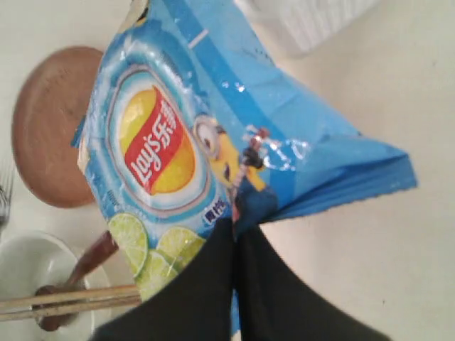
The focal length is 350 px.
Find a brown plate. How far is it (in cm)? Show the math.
Pixel: (54, 96)
Endpoints: (50, 204), (59, 51)
Size in pixels = √((59 - 50)² + (204 - 51)²) = 153 px
True size ≈ 15.6 cm
Depth = focal length × true size / size in pixels = 350 × 15.6 / 153 = 35.7 cm
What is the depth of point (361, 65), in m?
0.259
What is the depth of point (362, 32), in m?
0.260
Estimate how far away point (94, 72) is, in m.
0.344
